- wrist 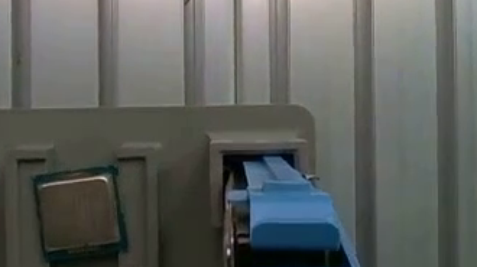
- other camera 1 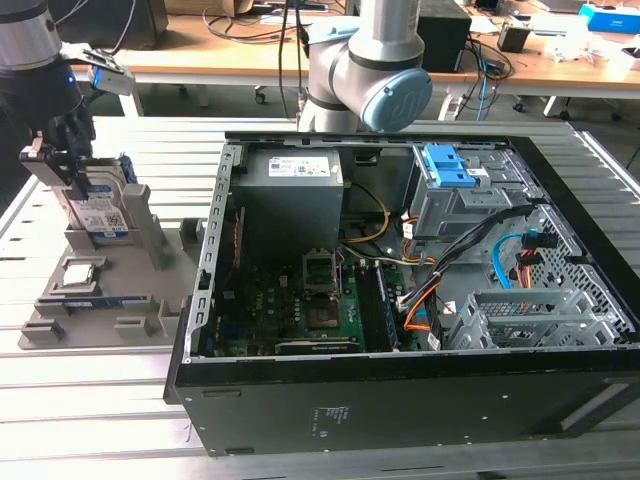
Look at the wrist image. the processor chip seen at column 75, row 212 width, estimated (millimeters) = 35
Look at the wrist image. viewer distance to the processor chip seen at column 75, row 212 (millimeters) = 244
